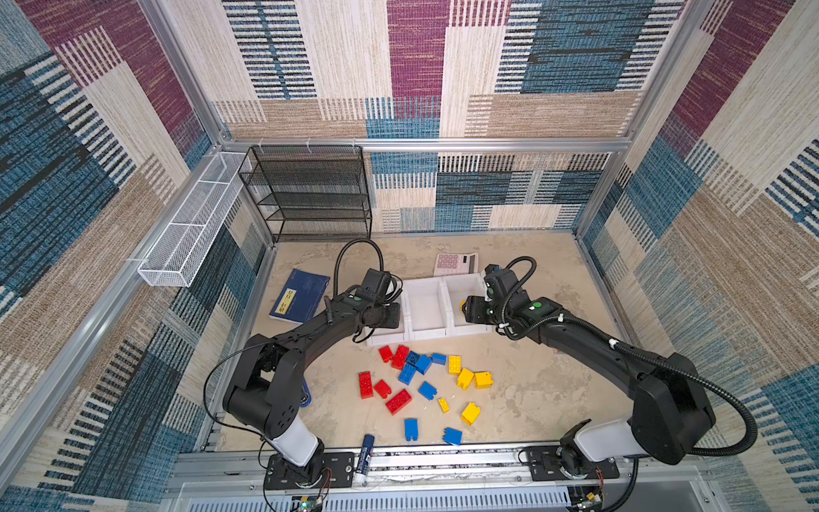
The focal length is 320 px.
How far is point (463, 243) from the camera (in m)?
1.20
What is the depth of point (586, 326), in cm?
55.1
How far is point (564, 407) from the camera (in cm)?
83.9
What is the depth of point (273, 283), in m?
1.09
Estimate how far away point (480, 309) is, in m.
0.78
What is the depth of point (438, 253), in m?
1.16
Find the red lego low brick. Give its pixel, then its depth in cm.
(402, 397), 83.5 cm
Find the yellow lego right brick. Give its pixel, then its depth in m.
(483, 380), 0.856 m
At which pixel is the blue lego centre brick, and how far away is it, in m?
(428, 391), 0.862 m
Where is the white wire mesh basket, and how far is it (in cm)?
(176, 254), 72.4 cm
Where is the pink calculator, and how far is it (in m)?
(446, 263), 1.120 m
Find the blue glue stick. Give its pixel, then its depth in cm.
(369, 440), 78.3 cm
